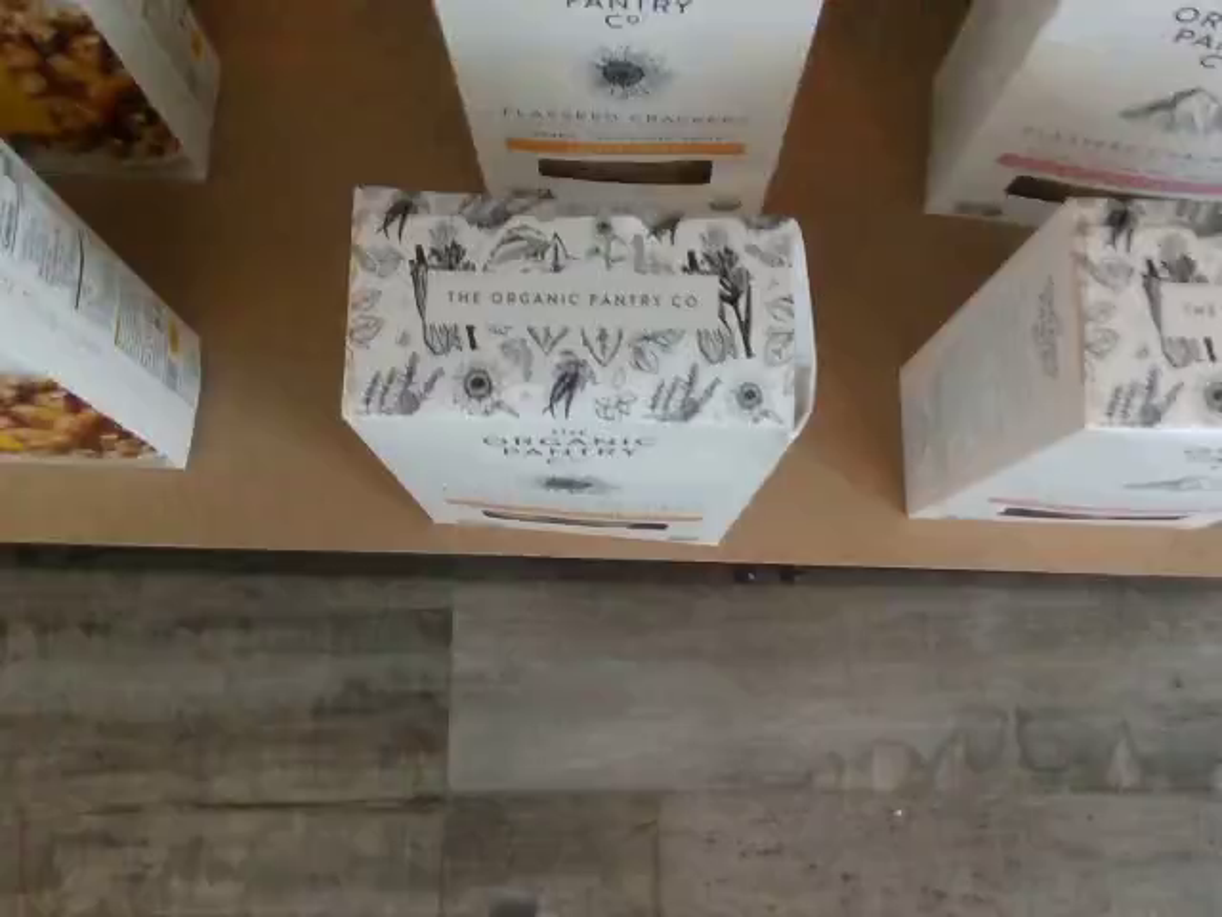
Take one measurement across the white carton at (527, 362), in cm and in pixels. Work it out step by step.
Actual size ~ 12.3 cm
Edges: (349, 348), (811, 386)
Size in pixels = sqrt((811 - 349)**2 + (386 - 348)**2) = 464 px
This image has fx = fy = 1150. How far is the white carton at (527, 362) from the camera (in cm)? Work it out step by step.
Depth = focal length * actual size / size in pixels = 1150 * 12.3 / 464 = 30.5 cm
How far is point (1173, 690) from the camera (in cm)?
54.4
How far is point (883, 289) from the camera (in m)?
0.507
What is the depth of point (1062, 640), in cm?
54.8
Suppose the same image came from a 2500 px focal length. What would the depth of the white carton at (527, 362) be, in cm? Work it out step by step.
Depth = focal length * actual size / size in pixels = 2500 * 12.3 / 464 = 66.3 cm
